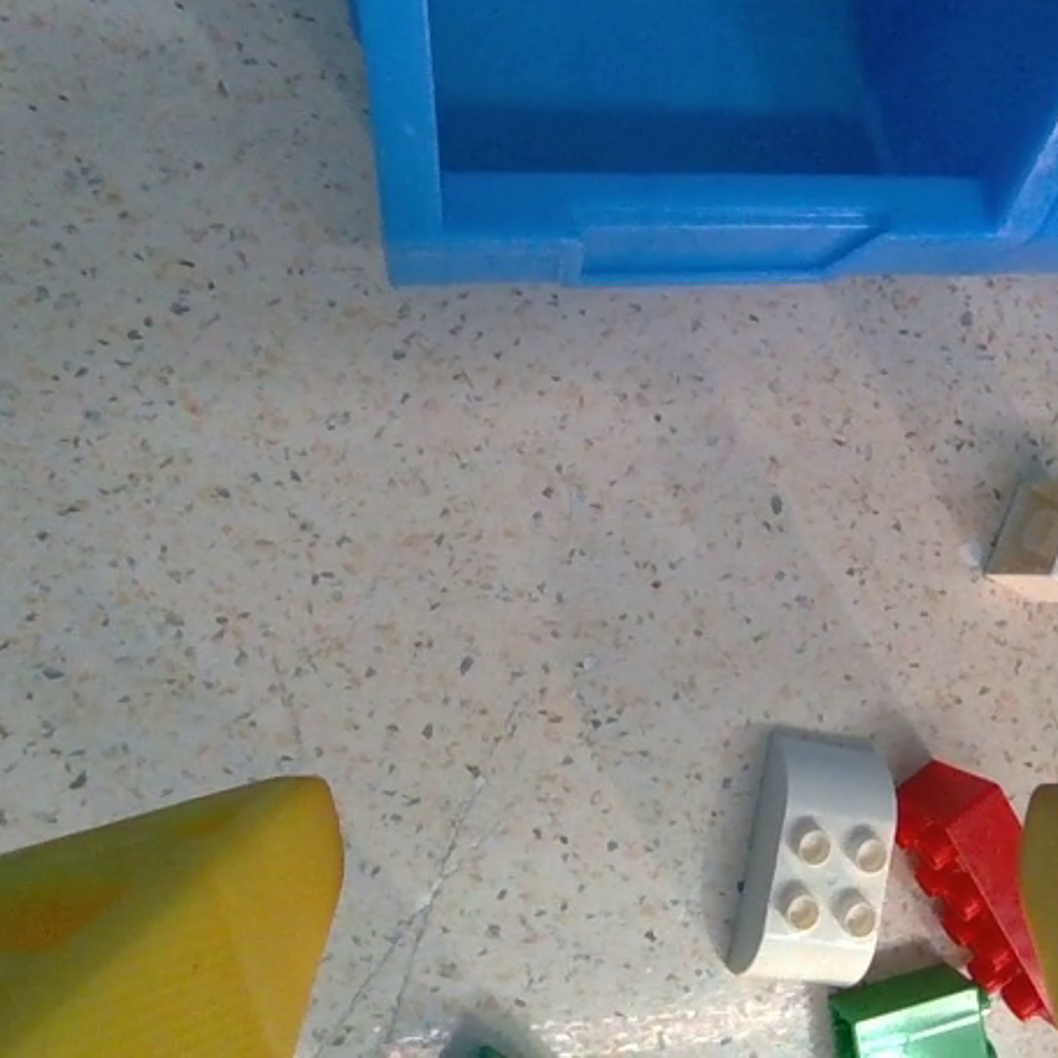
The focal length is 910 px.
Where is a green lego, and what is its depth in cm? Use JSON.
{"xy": [910, 1017], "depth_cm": 23.9}
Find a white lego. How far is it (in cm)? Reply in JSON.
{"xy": [824, 854], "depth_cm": 22.9}
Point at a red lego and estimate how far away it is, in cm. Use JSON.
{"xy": [968, 854], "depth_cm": 22.9}
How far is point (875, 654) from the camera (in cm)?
26.0
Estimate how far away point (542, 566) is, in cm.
23.9
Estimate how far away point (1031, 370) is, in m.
0.28
